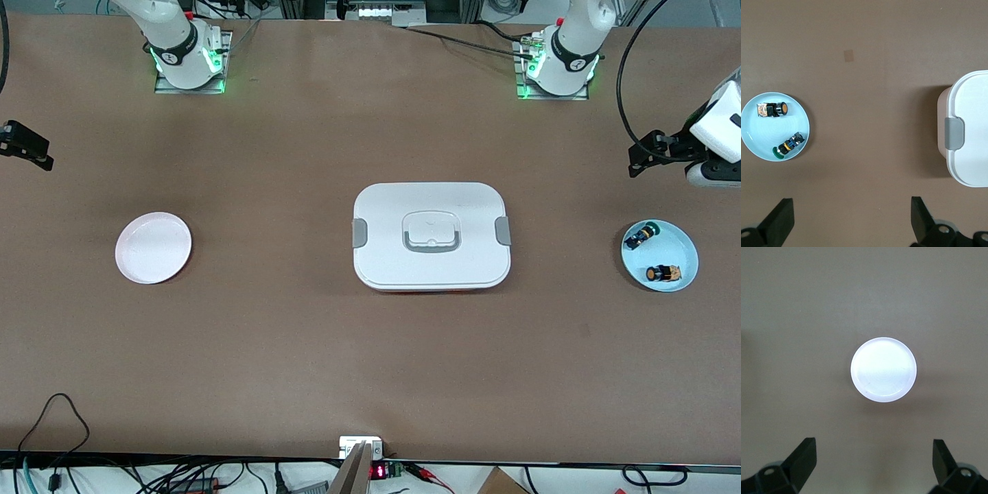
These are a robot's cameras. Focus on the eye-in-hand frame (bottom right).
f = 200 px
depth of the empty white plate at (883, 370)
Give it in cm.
~56.7 centimeters.

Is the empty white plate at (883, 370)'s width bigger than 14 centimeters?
Yep.

